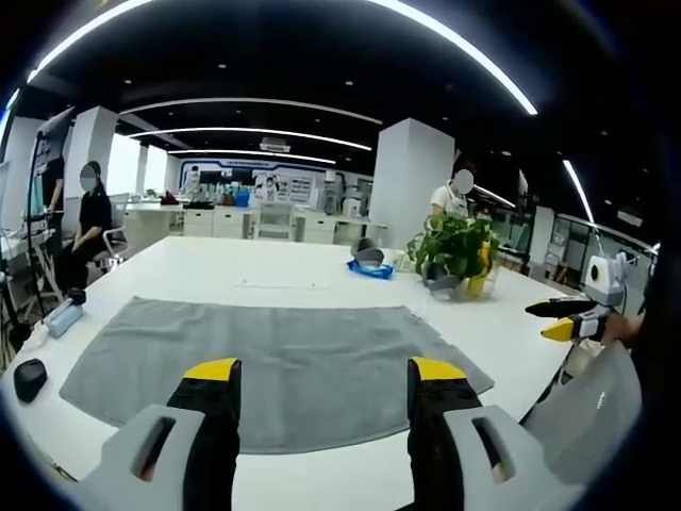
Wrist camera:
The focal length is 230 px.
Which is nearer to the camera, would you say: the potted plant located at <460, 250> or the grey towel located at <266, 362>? grey towel
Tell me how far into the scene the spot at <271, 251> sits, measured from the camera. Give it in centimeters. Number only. 96.9
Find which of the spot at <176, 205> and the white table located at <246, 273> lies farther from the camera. spot at <176, 205>
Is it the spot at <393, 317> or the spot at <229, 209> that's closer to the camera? spot at <393, 317>
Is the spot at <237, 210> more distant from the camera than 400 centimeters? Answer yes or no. No.
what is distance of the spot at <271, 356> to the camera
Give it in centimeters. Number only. 33.2
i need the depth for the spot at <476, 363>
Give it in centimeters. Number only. 34.8
